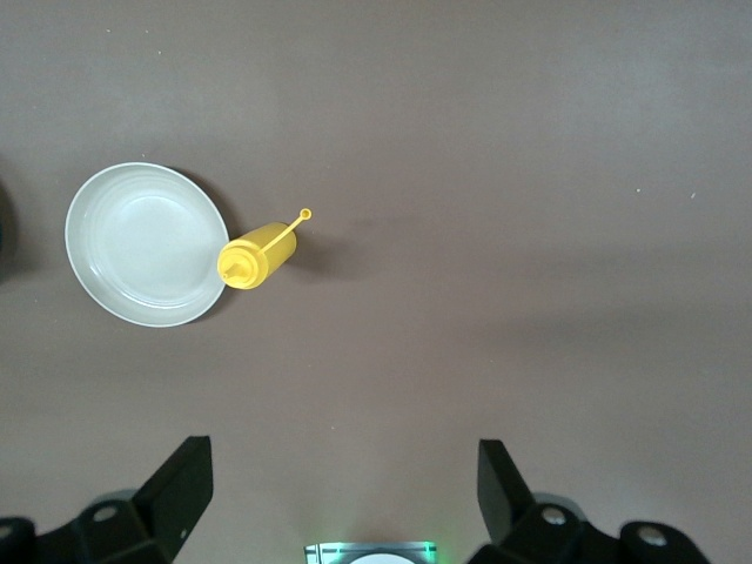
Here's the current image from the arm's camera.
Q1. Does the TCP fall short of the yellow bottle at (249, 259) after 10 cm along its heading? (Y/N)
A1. Y

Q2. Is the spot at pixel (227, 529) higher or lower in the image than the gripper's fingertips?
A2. In the image, the spot at pixel (227, 529) appears lower than the gripper's fingertips.

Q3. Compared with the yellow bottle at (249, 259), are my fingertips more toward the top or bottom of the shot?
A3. The fingertips are nearer the bottom of the shot than the yellow bottle at (249, 259).

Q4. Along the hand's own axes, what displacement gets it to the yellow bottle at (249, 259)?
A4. Go 10 cm left, 5 cm up and 25 cm forward.

